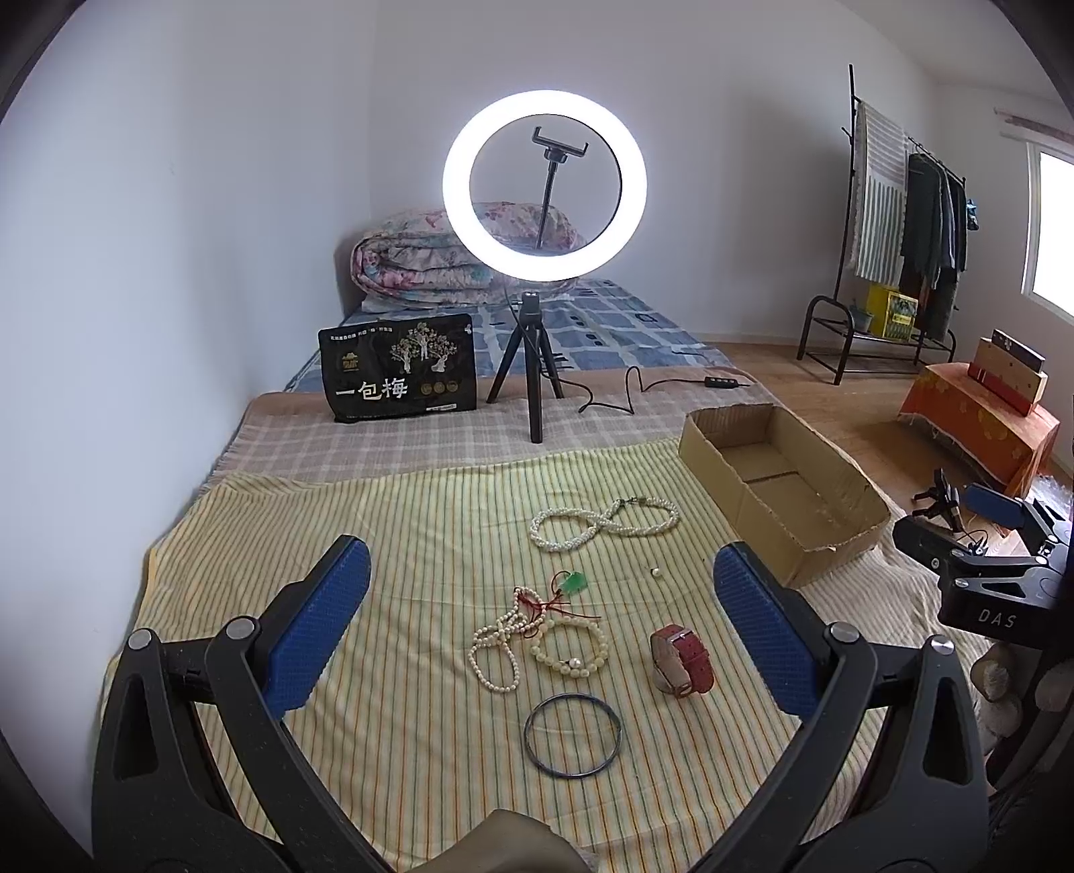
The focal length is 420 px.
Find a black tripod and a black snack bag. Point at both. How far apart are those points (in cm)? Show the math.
Black tripod: at (531, 328), depth ~ 56.5 cm
Black snack bag: at (415, 364), depth ~ 59.1 cm
Offset across the image ~ 17.7 cm
Depth offset = 59.1 - 56.5 = 2.6 cm
Distance = sqrt(offset across the image**2 + depth offset**2) = sqrt(17.7**2 + 2.6**2) = 17.9 cm
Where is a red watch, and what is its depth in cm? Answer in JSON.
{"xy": [680, 656], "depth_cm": 24.1}
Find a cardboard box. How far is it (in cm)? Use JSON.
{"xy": [803, 508], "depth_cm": 42.8}
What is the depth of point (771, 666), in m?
0.068
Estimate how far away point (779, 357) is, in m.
1.886
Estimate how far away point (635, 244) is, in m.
1.719
